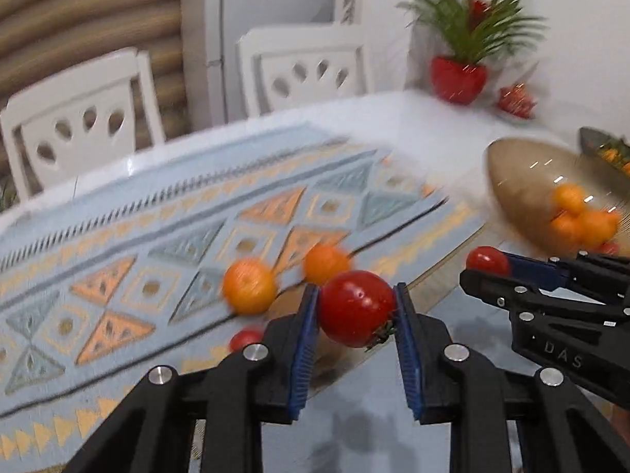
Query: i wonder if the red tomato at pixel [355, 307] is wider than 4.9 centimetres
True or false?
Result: False.
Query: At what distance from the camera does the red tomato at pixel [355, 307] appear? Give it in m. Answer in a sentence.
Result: Along the camera's viewing axis, the red tomato at pixel [355, 307] is 0.105 metres out.
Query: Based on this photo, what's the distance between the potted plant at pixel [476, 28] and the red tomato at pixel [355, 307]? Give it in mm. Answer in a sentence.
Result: In the real scene, the potted plant at pixel [476, 28] and the red tomato at pixel [355, 307] are separated by 764 millimetres, point to point.
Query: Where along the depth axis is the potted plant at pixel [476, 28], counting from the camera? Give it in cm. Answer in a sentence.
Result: The potted plant at pixel [476, 28] is at a depth of 62.9 centimetres.
